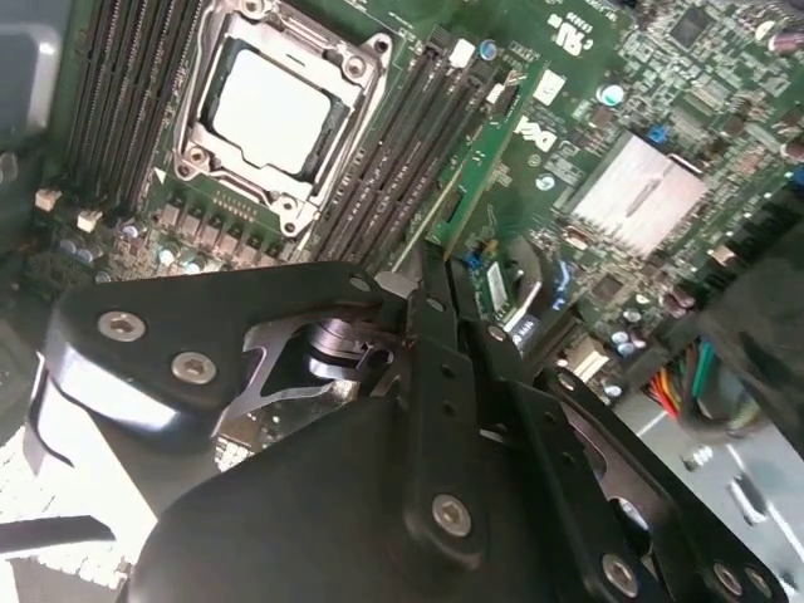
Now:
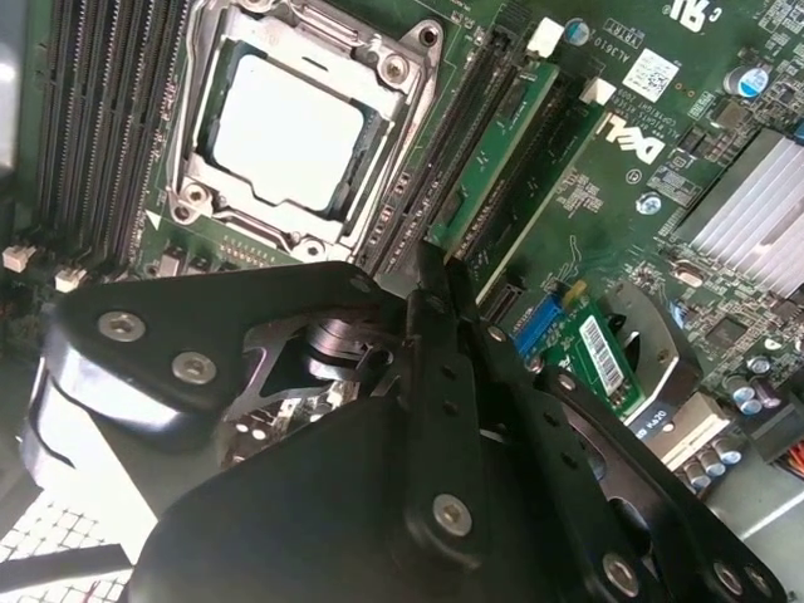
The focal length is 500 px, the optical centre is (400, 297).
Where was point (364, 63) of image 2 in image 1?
[333, 62]
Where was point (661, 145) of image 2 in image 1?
[554, 137]
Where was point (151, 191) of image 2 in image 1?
[160, 151]
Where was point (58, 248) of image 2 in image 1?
[79, 194]
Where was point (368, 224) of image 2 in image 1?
[332, 187]
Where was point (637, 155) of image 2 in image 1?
[536, 144]
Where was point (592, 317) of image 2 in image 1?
[496, 263]
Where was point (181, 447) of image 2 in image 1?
on the gripper
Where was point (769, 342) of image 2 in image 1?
[639, 297]
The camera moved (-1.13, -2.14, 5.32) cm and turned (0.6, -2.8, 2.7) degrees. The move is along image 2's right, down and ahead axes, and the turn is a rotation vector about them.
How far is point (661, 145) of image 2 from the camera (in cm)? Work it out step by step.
Match in image 1: (554, 137)
Lens distortion: small
Corrected for the turn = (554, 137) rotated by (-0.6, 2.8, -2.7) degrees = (573, 132)
Shift in x = 573 - 661 = -88 px
Pixels from centre = 573 - 400 = 173 px
Depth = (focal length * move right - pixels from centre * move ahead) / shift = (500 * (-1.13) - 173 * 5.32) / (-88) = (-565 - 920.36) / (-88) = -1485.36 / (-88) = 16.9 cm
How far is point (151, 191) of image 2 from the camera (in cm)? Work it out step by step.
Match in image 1: (160, 151)
Lens distortion: small
Corrected for the turn = (160, 151) rotated by (-0.6, 2.8, -2.7) degrees = (184, 170)
Shift in x = 184 - 151 = 33 px
Pixels from centre = 184 - 400 = -216 px
Depth = (focal length * move right - pixels from centre * move ahead) / shift = (500 * (-1.13) - (-216) * 5.32) / 33 = (-565 - (-1149.12)) / 33 = 584.12 / 33 = 17.7 cm
